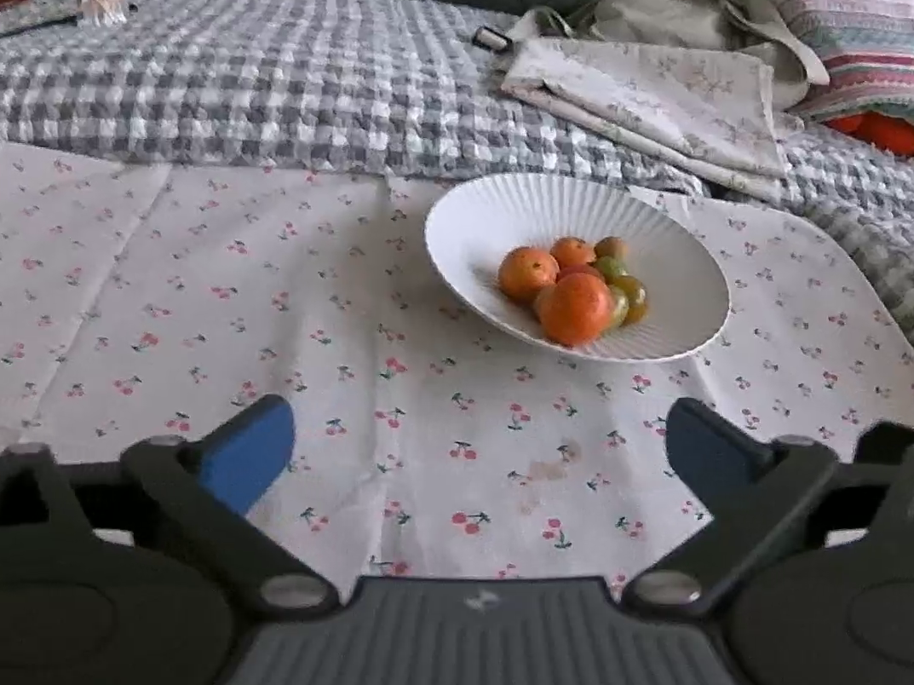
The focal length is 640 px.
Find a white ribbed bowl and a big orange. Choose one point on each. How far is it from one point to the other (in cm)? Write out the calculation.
White ribbed bowl: at (495, 215), depth ≈ 47.2 cm
Big orange: at (575, 307), depth ≈ 34.8 cm
Difference in the image plane ≈ 7.1 cm
Depth difference = 47.2 - 34.8 = 12.4 cm
Distance = sqrt(difference in the image plane^2 + depth difference^2) = sqrt(7.1^2 + 12.4^2) = 14.3 cm
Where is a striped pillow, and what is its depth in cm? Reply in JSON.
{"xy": [893, 57], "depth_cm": 66.4}
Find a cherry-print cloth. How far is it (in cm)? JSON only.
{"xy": [88, 307], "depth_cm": 35.2}
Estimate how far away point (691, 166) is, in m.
0.59
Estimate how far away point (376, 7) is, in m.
0.85
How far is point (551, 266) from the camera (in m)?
0.41
